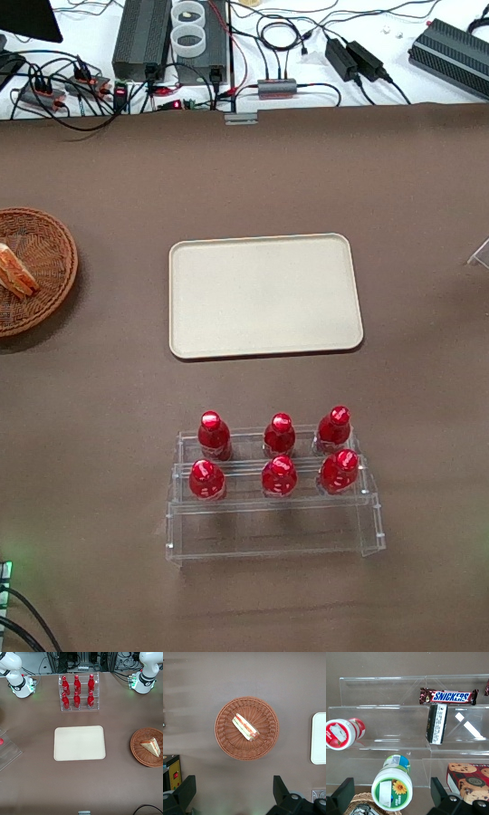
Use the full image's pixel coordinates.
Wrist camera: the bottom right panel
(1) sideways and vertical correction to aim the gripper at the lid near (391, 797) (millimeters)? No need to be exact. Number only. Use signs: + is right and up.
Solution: -3, -32
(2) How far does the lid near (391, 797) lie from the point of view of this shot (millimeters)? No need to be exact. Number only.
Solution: 170
